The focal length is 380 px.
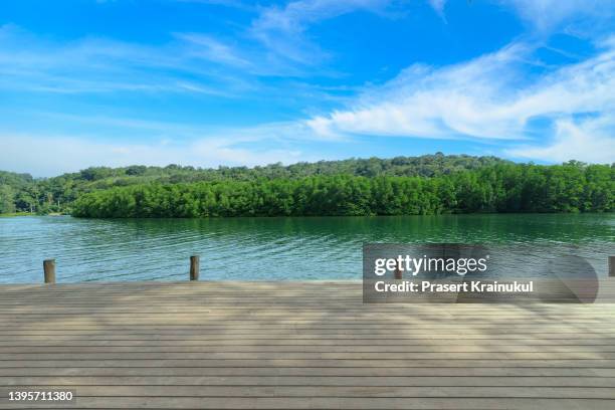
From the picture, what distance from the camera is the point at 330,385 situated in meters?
3.47

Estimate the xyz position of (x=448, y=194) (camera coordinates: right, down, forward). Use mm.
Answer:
(27588, -2062, 74688)

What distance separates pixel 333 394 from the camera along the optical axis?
332 cm

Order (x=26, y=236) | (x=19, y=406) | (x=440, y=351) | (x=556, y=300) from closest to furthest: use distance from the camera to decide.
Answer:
(x=19, y=406) → (x=440, y=351) → (x=556, y=300) → (x=26, y=236)

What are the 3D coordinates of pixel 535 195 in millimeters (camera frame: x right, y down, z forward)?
(43544, -1826, 73125)

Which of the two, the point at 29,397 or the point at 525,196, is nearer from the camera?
the point at 29,397

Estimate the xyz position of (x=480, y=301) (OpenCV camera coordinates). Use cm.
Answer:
(276, 154, 609)

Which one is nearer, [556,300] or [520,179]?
[556,300]

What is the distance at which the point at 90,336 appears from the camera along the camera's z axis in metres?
4.77

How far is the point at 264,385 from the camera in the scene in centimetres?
350

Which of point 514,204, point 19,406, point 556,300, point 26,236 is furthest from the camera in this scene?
point 514,204

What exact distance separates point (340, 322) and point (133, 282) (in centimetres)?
500

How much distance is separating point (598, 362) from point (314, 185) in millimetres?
75409

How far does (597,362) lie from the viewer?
388 centimetres

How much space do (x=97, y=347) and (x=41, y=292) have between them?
3.66 metres

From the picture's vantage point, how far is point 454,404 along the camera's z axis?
3.16 metres

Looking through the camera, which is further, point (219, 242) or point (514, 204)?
point (514, 204)

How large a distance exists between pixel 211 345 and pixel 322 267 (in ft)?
51.1

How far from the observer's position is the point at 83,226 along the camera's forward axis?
2047 inches

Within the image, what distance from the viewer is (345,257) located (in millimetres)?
22672

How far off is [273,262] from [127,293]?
49.1 ft

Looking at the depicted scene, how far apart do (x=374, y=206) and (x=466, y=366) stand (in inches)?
2851

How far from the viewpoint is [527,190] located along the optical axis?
73.9 metres
